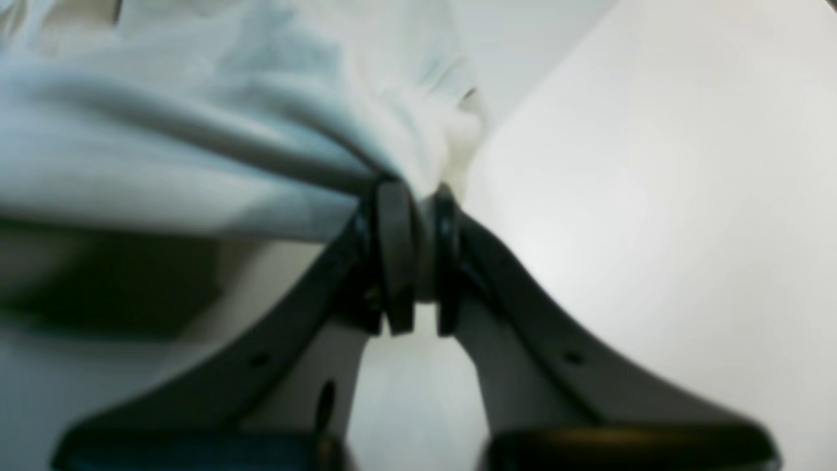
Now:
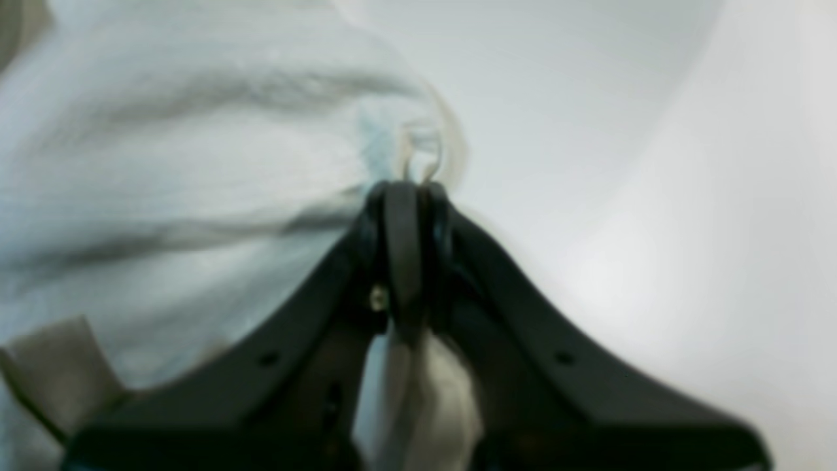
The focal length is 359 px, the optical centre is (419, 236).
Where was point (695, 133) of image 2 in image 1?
[569, 93]
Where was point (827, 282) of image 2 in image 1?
[617, 180]
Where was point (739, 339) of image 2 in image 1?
[570, 193]
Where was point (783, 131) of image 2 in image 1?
[611, 105]
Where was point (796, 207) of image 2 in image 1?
[609, 142]
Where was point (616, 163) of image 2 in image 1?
[529, 95]
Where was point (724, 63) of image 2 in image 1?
[590, 65]
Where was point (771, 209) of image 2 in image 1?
[598, 139]
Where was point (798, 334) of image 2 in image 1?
[598, 199]
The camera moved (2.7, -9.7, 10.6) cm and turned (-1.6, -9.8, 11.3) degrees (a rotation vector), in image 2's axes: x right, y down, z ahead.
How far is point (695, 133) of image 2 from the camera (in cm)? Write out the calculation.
Match in image 1: (569, 93)
Lens distortion: small
Without the rotation = (569, 93) rotated by (1.6, 9.8, -11.3) degrees = (613, 32)
Parallax in y = 32 - 133 = -101 px
Pixels from centre = 32 - 236 = -204 px
Depth = (focal length · move down - pixels from centre · move ahead) / parallax = (359 · (-9.7) - (-204) · 10.6) / (-101) = (-3482.3 - (-2162.4)) / (-101) = -1319.9 / (-101) = 13.1 cm
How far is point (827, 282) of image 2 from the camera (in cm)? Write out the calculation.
Match in image 1: (617, 180)
Lens distortion: too large to triangulate
Estimated depth ≈ 12.8 cm
